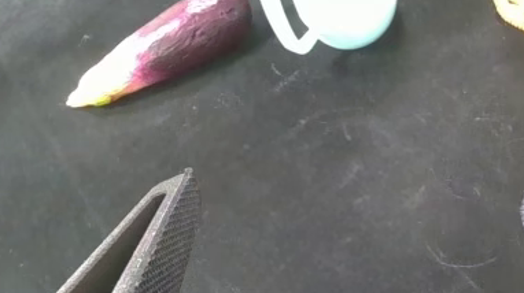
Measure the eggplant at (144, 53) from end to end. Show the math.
Real size ≈ 15.2 cm
Endpoints: (79, 84), (249, 5)
Size in pixels = √((249 - 79)² + (84 - 5)²) = 187 px
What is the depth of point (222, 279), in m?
0.279
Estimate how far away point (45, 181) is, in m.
0.353
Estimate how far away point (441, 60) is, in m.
0.302
